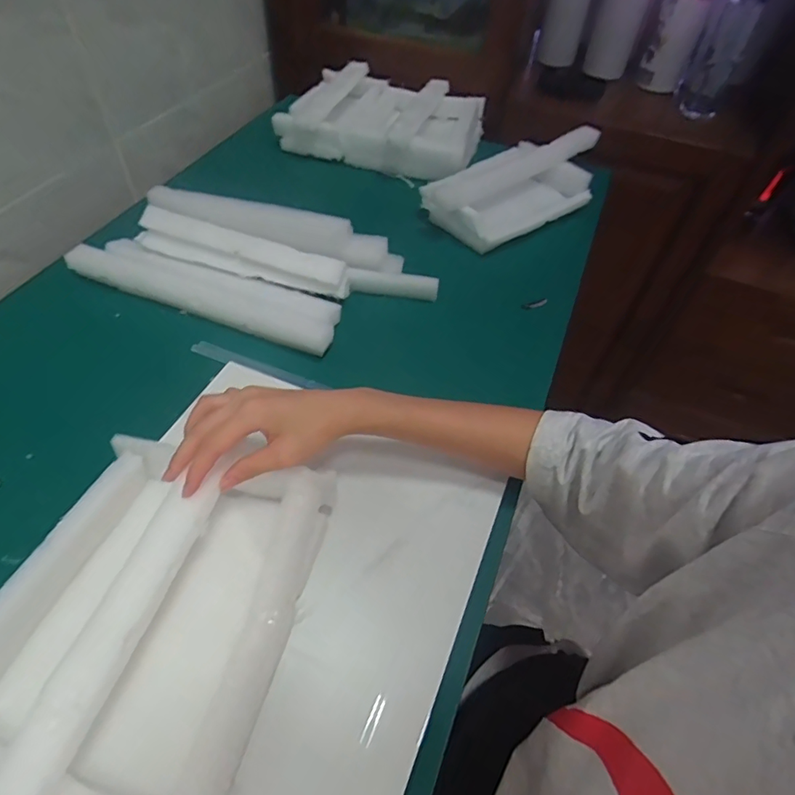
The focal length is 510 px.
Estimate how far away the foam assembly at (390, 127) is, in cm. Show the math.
Edges: (274, 114), (471, 160)
Actual size ≈ 32.1 cm
Size in pixels = √((471 − 274)² + (160 − 114)²) = 202 px
Depth = focal length × actual size / size in pixels = 510 × 32.1 / 202 = 81.0 cm
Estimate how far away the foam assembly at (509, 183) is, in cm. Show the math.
Edges: (427, 215), (600, 137)
Actual size ≈ 25.9 cm
Size in pixels = √((600 − 427)² + (215 − 137)²) = 190 px
Depth = focal length × actual size / size in pixels = 510 × 25.9 / 190 = 69.5 cm
